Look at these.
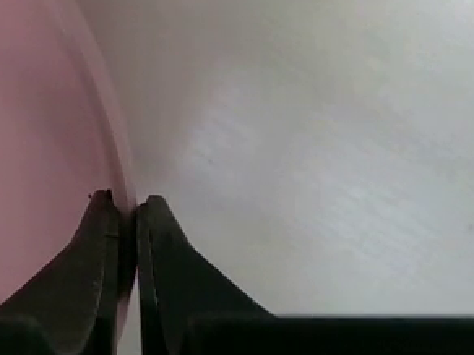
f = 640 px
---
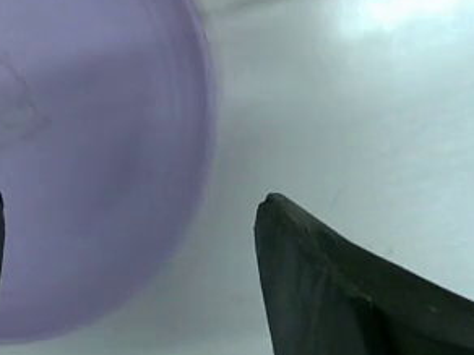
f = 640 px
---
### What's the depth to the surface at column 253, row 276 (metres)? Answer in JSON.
{"value_m": 0.269}

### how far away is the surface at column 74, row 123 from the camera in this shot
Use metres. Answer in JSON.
{"value_m": 0.262}

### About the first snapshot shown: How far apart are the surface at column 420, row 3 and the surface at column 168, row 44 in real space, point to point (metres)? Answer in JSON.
{"value_m": 0.076}

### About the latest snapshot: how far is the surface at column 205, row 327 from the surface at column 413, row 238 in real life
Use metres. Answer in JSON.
{"value_m": 0.091}

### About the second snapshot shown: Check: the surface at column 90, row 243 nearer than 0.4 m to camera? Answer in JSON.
{"value": true}

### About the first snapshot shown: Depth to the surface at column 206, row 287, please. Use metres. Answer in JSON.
{"value_m": 0.092}

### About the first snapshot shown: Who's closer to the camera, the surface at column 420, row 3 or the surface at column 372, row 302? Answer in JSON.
{"value": "surface at column 420, row 3"}

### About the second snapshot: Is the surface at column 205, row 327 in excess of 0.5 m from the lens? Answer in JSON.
{"value": false}

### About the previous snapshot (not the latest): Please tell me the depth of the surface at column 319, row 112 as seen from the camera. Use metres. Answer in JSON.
{"value_m": 0.206}

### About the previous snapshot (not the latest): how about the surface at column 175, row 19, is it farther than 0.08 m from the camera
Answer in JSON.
{"value": true}

